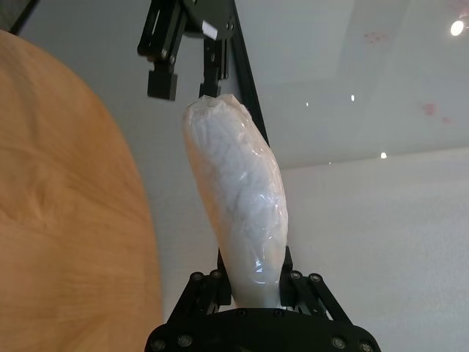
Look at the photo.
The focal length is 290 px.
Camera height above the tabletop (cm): 17
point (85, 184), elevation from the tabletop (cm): 0
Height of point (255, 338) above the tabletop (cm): 18
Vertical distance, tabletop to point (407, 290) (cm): 49
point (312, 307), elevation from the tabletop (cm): 20
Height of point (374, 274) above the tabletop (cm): 44
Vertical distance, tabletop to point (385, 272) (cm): 46
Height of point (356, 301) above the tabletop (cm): 39
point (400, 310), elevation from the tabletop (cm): 46
